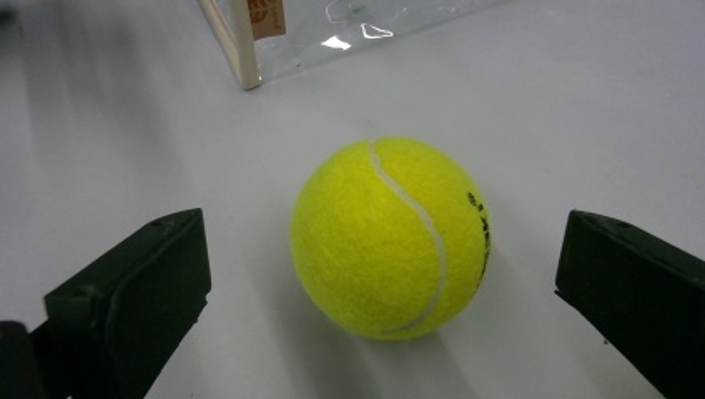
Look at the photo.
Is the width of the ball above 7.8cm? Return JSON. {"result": false}
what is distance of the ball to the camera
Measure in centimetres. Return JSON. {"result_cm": 9.2}
